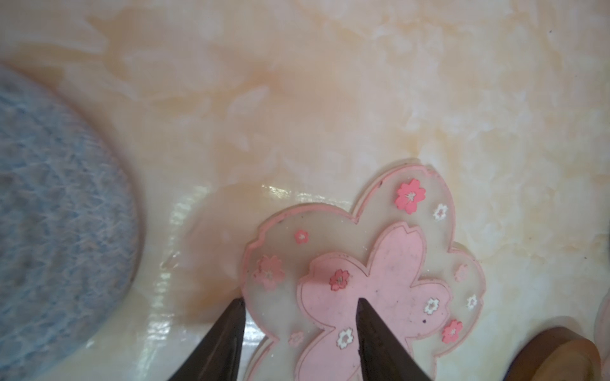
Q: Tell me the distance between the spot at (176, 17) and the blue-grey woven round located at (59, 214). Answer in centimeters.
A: My estimate is 7.6 centimeters.
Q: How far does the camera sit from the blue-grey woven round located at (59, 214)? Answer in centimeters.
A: I'd say 7.1 centimeters.
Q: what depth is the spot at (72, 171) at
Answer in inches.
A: I'd say 2.8 inches.
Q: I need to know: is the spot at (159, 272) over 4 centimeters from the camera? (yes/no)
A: yes
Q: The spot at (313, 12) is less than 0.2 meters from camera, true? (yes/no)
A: yes
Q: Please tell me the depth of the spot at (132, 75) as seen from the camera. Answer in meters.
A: Depth: 0.075 meters.
